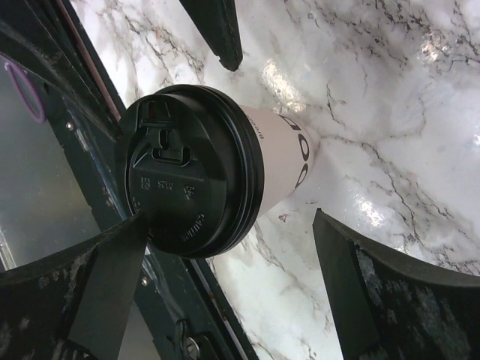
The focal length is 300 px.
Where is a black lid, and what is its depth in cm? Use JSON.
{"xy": [189, 154], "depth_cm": 13.3}
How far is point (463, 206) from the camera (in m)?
0.18
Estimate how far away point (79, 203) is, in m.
0.44
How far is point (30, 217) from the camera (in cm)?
55.7
